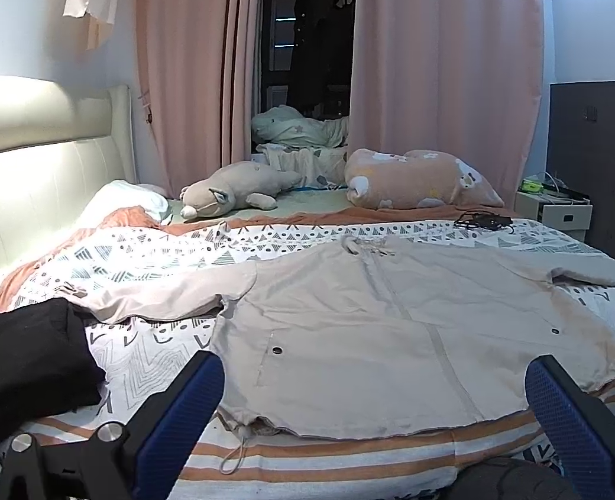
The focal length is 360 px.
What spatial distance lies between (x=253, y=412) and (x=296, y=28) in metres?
2.568

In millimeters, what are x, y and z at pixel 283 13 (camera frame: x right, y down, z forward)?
(-266, -1866, 2473)

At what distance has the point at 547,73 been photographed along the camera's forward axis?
72.03 inches

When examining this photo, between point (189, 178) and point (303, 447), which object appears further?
point (189, 178)

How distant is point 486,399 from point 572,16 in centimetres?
248.9

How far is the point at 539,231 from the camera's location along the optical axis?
104.1 centimetres

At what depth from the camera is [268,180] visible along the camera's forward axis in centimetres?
163.2

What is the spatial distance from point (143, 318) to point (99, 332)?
8.5 centimetres

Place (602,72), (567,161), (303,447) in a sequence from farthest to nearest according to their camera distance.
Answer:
(567,161)
(602,72)
(303,447)

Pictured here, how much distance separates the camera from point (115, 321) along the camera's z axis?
567mm

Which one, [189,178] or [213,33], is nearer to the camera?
[213,33]

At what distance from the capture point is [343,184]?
1976 mm

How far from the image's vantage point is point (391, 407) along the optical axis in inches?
14.29

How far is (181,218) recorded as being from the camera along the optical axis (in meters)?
1.487

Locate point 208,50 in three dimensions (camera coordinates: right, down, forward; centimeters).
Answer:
(-55.2, -102.2, 164.7)

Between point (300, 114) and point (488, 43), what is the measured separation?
1.242 meters

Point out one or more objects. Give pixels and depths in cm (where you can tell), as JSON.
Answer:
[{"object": "large beige jacket", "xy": [403, 330], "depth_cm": 51.0}, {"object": "orange pillow", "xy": [415, 182], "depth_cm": 138.2}, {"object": "folded black garment", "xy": [19, 365]}]

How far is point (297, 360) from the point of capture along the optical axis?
44.6 cm
